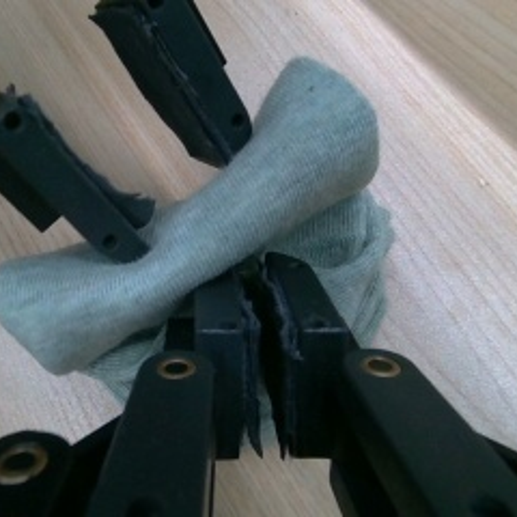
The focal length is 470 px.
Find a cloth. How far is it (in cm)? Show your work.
Position in the image: (74, 300)
Opposite edges: (19, 341), (363, 99)
Apparent span = √((363 - 19)² + (341 - 99)²) = 421 px
Real span ≈ 7.0 cm
Distance from the camera = focal length × real span / apparent span = 470 × 7.0 / 421 = 7.8 cm
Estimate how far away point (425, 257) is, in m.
0.126
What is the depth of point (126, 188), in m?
0.140
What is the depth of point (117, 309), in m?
0.074
